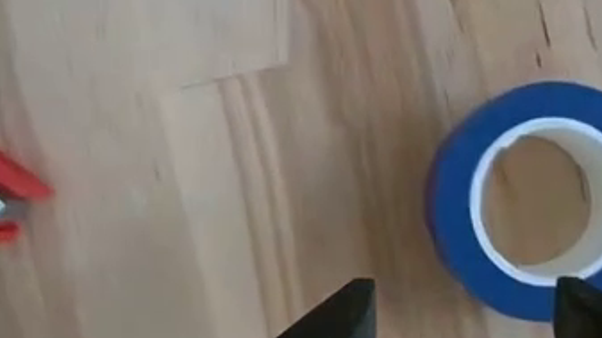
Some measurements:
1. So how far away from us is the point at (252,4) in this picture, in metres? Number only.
0.172
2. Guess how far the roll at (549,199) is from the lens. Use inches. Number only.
6.2
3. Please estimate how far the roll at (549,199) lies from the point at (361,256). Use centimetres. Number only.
5.7
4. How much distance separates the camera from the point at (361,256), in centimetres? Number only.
16.4
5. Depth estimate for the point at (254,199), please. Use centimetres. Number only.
16.9
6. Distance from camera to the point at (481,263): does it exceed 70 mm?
Yes.
